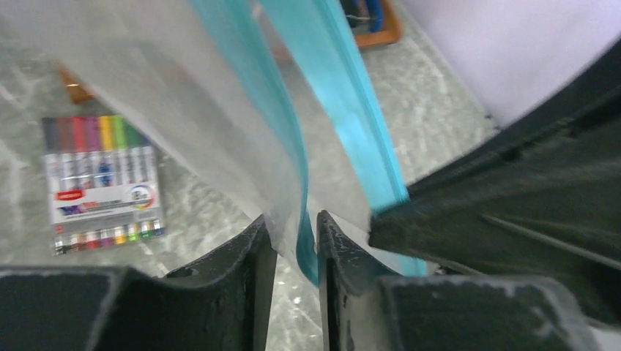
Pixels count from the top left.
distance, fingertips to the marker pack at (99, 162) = 27.8 cm.
